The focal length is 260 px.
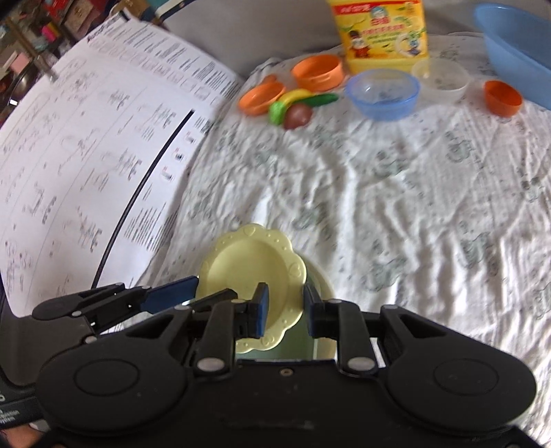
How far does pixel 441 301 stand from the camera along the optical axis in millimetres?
195

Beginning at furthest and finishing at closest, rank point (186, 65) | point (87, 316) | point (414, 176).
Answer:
point (186, 65), point (414, 176), point (87, 316)

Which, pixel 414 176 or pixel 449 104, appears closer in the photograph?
pixel 414 176

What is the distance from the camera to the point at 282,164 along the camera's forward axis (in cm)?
35.3

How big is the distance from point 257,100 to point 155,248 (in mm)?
337

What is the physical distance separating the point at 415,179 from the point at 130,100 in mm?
560

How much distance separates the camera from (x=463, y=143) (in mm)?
257

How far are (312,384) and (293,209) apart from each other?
26.4 centimetres

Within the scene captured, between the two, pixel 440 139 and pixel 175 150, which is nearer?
pixel 440 139

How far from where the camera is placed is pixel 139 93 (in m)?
0.446

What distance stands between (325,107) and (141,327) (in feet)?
1.309

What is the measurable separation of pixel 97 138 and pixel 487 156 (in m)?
0.652

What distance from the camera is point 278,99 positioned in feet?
1.340

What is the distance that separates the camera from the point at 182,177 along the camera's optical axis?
462 mm

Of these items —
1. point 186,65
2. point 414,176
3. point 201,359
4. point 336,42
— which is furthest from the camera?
point 186,65

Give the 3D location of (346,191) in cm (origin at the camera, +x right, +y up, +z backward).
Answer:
(7.0, 4.2, -28.9)

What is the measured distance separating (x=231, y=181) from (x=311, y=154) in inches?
5.00

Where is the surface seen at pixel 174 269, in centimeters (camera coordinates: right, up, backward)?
(-16.3, -6.2, -34.8)

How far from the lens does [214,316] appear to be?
0.080m

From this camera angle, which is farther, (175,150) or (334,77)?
(175,150)

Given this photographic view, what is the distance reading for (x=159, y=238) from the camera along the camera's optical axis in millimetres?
418

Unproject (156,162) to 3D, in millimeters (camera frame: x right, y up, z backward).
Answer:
(-251, 125, -442)

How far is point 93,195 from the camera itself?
1.218 ft
